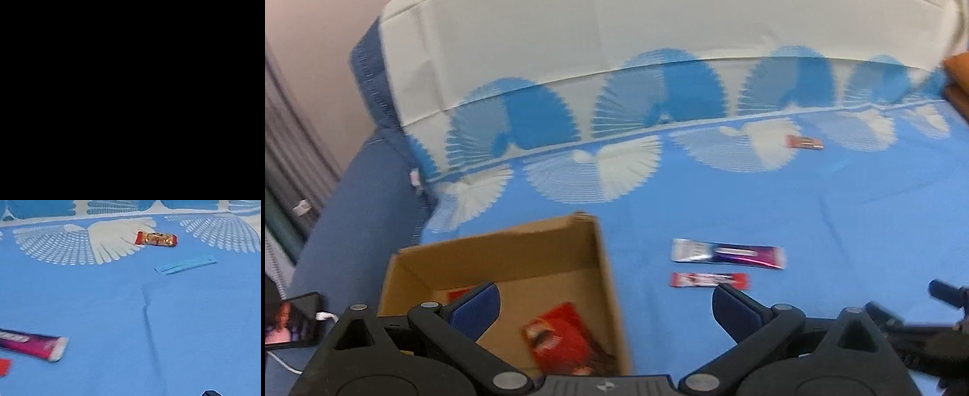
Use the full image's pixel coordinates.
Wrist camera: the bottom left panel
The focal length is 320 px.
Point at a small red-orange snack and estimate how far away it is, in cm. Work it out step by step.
Pixel: (156, 239)
Opposite edges: (135, 237), (177, 240)
Size in pixels = √((177 − 135)² + (240 − 237)²) = 42 px
Actual size ≈ 7.4 cm
Distance from the camera = focal length × actual size / size in pixels = 320 × 7.4 / 42 = 56.4 cm
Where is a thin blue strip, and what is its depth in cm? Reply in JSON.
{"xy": [185, 264], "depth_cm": 49.3}
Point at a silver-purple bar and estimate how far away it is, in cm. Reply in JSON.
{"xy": [9, 338], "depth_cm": 39.3}
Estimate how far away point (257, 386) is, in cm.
31.6
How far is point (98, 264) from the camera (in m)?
0.508
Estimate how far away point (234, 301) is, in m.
0.422
